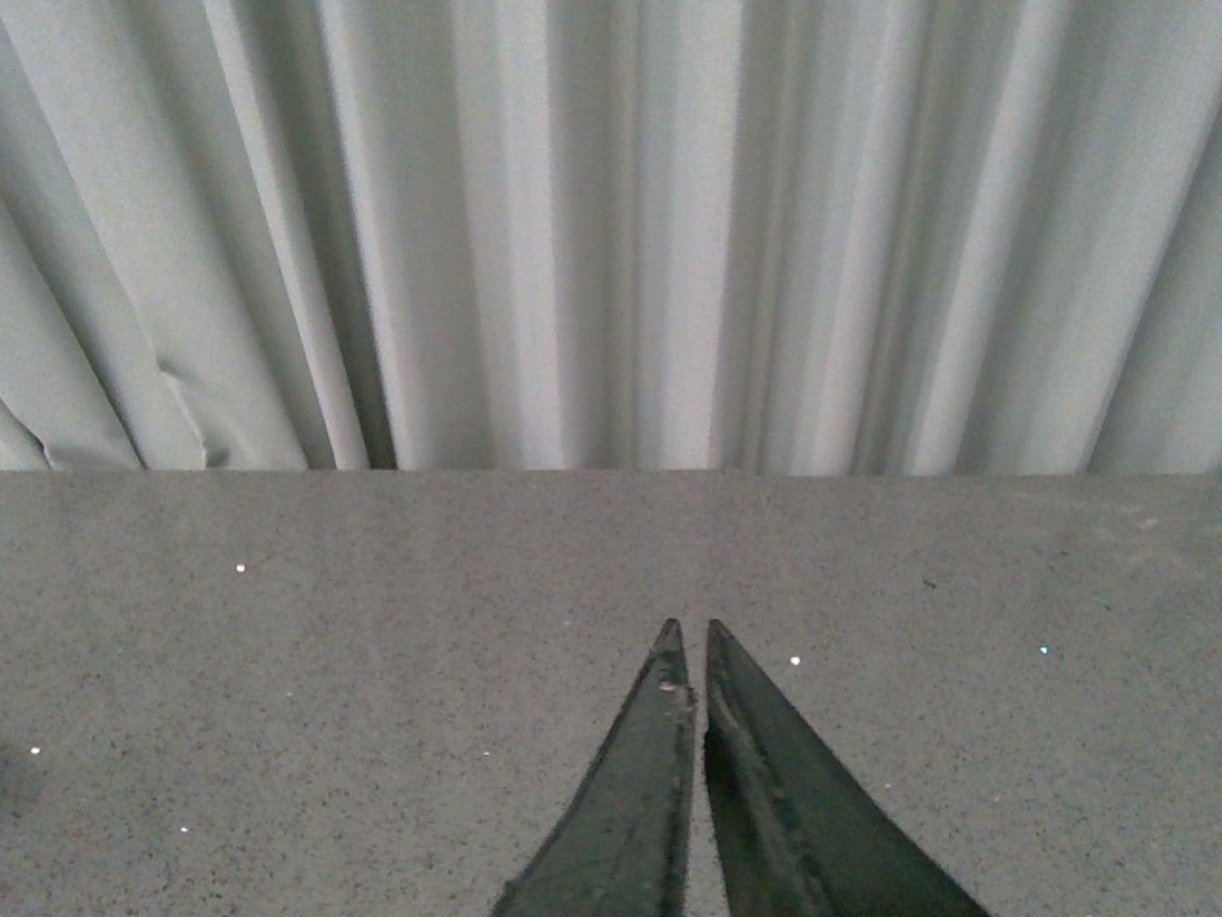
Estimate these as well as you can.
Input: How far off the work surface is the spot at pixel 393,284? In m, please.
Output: 0.173 metres
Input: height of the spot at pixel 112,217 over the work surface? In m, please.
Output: 0.233 metres
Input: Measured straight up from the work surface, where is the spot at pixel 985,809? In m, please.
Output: 0.000 metres
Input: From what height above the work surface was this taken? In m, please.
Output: 0.355 metres
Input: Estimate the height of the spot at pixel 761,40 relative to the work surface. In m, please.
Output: 0.343 metres
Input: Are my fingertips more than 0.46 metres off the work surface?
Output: no
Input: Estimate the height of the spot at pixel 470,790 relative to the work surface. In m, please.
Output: 0.000 metres
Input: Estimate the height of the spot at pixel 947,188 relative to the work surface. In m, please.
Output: 0.240 metres
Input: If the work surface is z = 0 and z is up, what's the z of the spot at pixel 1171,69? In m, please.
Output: 0.325 metres
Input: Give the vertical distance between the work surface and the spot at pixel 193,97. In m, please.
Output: 0.310 metres
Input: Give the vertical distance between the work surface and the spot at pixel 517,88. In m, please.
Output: 0.314 metres
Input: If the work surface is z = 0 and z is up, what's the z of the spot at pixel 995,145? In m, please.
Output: 0.276 metres
